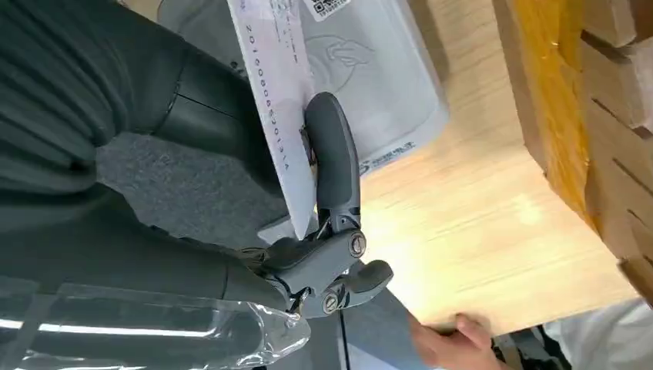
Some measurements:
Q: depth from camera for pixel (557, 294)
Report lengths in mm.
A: 434
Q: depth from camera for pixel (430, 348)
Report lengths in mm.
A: 456
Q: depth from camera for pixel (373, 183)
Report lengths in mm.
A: 238
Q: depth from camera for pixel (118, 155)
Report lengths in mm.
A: 1111
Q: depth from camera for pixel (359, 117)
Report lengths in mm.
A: 163
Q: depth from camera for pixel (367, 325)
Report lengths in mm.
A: 2542
